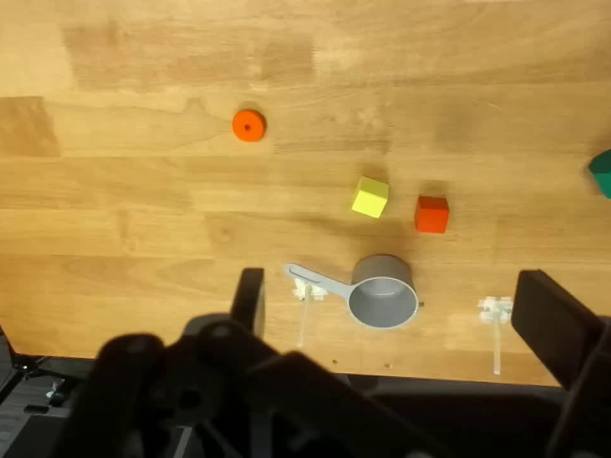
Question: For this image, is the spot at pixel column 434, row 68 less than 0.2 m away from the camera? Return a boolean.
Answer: false

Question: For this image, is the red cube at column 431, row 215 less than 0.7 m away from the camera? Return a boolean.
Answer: true

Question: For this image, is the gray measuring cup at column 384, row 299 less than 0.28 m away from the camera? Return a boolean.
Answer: false

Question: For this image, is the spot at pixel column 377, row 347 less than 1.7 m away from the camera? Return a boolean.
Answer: true

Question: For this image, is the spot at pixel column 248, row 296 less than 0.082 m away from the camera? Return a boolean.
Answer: false

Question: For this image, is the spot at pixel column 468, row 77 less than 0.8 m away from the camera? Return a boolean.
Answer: true

